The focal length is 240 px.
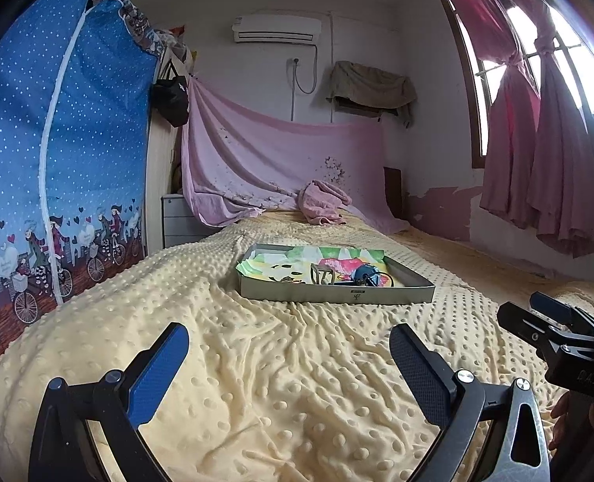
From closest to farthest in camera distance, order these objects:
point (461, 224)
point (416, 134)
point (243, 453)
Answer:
point (243, 453) < point (461, 224) < point (416, 134)

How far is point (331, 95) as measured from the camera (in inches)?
69.57

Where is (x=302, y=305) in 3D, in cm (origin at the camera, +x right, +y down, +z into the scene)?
(0.9, 9.7, 35.7)

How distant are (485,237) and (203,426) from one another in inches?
59.72

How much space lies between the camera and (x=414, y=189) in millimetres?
1881

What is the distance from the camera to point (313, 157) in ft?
6.20

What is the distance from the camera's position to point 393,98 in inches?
69.53

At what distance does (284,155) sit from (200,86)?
97.7 cm

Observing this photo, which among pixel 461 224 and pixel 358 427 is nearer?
pixel 358 427

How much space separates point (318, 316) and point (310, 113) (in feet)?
6.52

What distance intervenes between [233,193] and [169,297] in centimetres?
132.5

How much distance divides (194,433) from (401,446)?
15.9cm

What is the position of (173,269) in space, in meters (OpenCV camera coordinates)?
(-0.216, 0.048, 0.383)

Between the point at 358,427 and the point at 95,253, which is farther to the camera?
the point at 95,253

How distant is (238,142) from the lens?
174.5 cm

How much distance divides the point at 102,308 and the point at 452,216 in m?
1.77

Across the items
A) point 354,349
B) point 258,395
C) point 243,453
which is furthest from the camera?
point 354,349

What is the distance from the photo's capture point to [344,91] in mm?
1742

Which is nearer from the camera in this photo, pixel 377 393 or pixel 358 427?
pixel 358 427

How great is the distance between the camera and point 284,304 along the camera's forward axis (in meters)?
0.35

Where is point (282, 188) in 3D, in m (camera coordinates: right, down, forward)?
(-0.103, -0.370, 1.675)

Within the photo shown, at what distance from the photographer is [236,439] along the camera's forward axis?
0.13 m

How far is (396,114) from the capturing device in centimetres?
190.1
